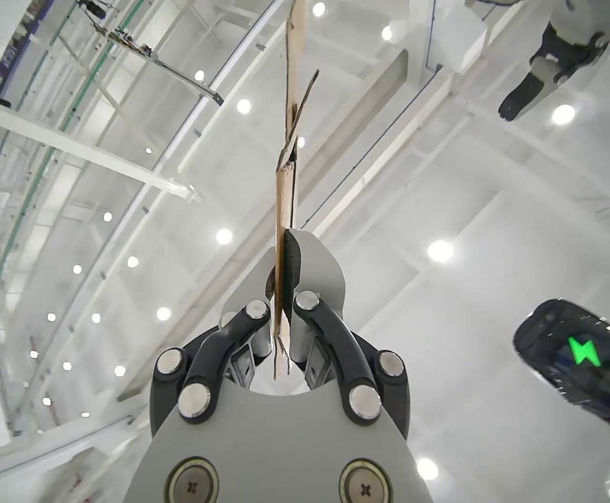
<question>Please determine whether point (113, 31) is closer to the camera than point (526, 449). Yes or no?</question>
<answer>No</answer>
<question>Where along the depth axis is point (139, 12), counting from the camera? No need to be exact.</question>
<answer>It's roughly 351 centimeters from the lens.</answer>
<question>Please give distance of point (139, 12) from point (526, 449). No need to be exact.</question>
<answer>870 centimeters</answer>
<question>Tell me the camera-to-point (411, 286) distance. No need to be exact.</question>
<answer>Maybe 333 centimeters.</answer>
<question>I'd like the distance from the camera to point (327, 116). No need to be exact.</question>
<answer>340 centimeters, roughly.</answer>
